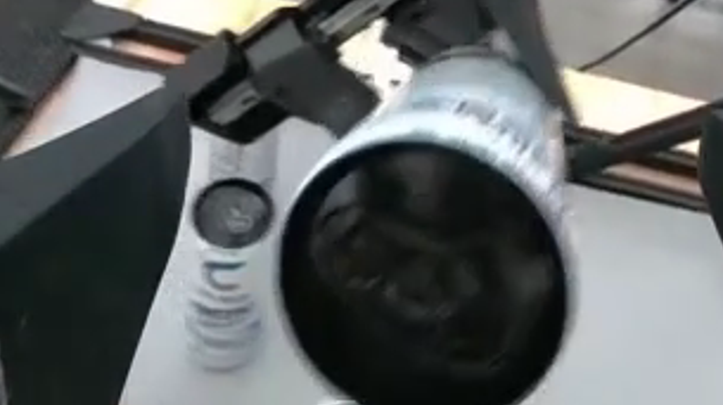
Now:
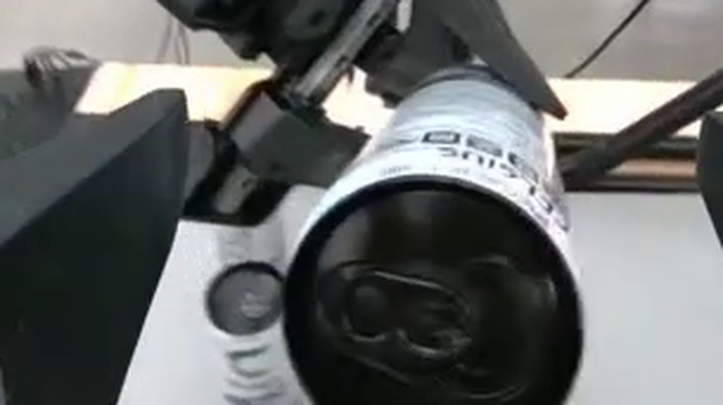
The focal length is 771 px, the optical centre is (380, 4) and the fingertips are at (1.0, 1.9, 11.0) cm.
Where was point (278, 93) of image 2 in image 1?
[303, 23]
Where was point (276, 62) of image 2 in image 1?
out of view
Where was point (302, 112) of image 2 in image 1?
[320, 48]
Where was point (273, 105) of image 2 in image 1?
[296, 34]
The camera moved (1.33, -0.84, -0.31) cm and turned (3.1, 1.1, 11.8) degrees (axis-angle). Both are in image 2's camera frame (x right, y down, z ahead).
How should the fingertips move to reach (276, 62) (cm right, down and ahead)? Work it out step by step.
In image 1: out of view, so can't triangulate
Depth ≈ 28.3 cm
Right of the camera = (x - centre x) * depth / focal length = (276 - 380) * 28.3 / 771 = -3.8 cm
Down from the camera = (y - centre y) * depth / focal length = (62 - 4) * 28.3 / 771 = 2.1 cm
From the fingertips = (right, down, depth) - fingertips = (-3.8, 2.1, 28.3) - (1.0, 1.9, 11.0) = (-4.8, 0.2, 17.3) cm
Between the fingers? no
